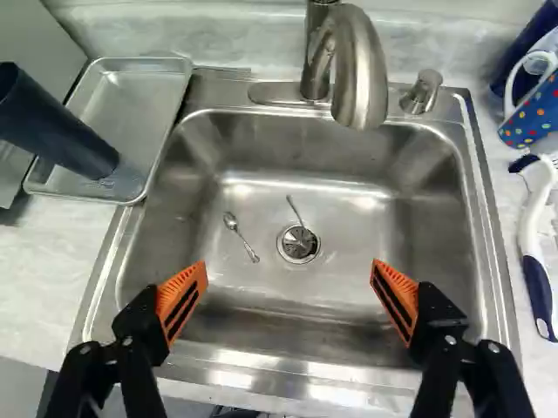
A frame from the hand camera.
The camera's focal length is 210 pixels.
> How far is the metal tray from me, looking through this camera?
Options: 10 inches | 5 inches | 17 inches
17 inches
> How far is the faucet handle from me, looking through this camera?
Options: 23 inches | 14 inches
14 inches
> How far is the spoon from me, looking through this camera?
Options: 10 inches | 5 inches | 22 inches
22 inches
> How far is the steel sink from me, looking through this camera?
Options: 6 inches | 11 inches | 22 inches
22 inches
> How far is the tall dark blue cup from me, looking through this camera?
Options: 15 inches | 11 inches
11 inches
